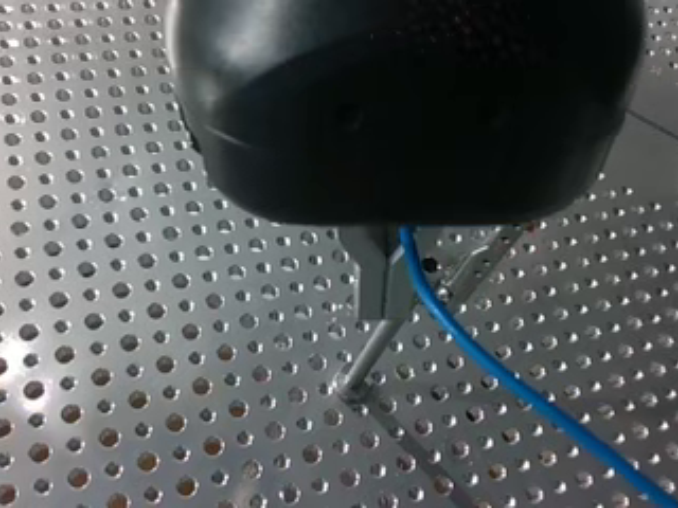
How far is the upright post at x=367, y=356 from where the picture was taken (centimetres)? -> 27.5 centimeters or so.
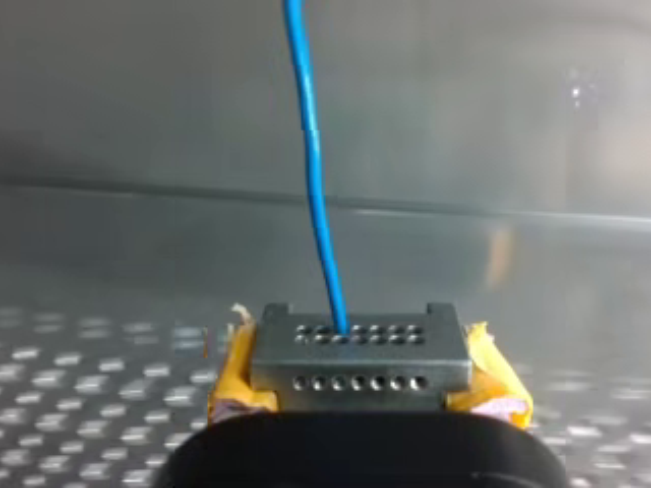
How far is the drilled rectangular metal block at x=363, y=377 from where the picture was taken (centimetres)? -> 11.1 centimeters or so.
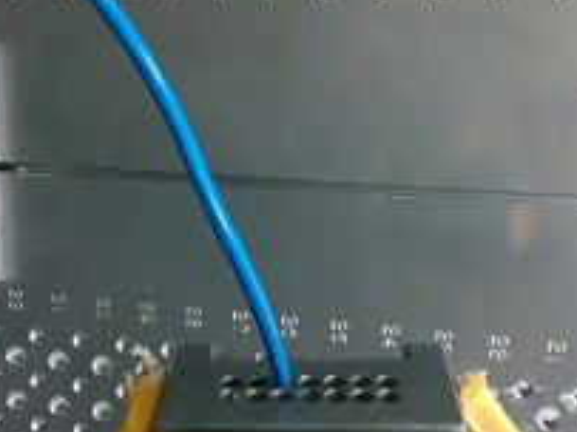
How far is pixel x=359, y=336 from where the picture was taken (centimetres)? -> 32.5 centimeters or so.
